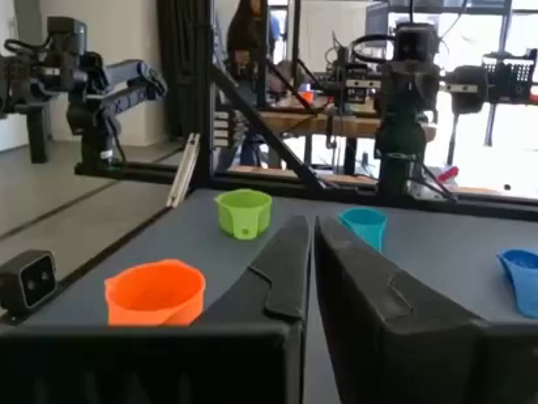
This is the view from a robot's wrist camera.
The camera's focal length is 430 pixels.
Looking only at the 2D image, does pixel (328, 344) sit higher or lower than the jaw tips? Lower.
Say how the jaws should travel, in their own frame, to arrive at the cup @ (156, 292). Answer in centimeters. left 12.9, then down 19.7, then forward 24.5
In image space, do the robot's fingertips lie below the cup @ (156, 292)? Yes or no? No.
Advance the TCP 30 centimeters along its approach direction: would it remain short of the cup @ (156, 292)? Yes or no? No.
